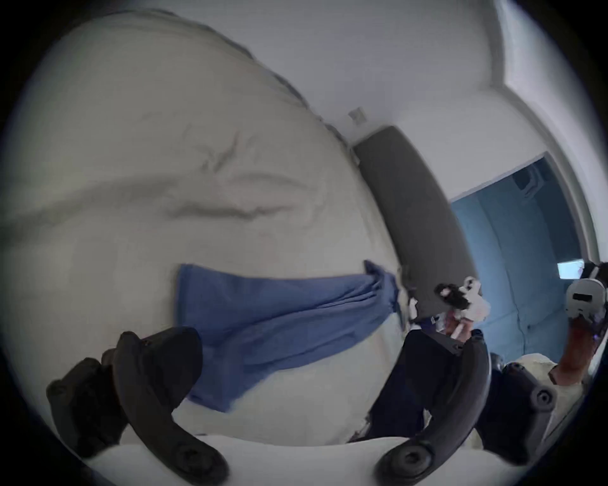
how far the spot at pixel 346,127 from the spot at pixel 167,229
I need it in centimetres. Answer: About 152 centimetres.
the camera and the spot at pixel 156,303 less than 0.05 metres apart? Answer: no
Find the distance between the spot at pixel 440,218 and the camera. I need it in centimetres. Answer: Depth: 92 centimetres.
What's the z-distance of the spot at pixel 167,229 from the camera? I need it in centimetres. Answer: About 15 centimetres from the camera.
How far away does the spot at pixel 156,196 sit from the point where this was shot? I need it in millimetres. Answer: Roughly 149 millimetres from the viewpoint.
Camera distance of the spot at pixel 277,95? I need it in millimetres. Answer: Depth: 618 millimetres.
